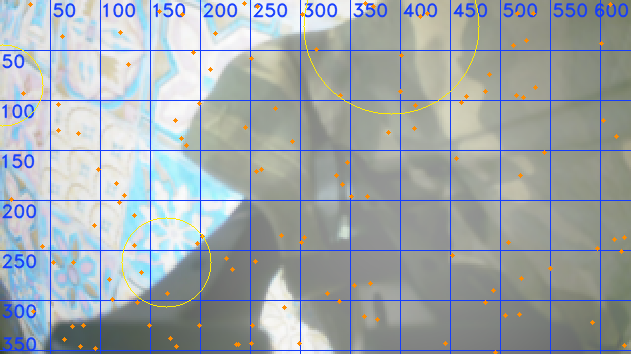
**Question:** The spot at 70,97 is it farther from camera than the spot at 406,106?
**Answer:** yes

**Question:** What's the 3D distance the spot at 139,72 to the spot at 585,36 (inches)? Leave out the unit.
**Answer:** 8.0

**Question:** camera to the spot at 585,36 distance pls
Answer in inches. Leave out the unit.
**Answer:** 3.2

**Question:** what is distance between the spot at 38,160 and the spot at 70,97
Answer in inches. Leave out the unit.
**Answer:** 2.9

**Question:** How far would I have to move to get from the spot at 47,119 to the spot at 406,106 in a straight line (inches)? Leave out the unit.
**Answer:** 10.0

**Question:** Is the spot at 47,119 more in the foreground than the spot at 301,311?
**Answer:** no

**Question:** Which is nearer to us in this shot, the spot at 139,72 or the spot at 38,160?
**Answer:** spot at 139,72

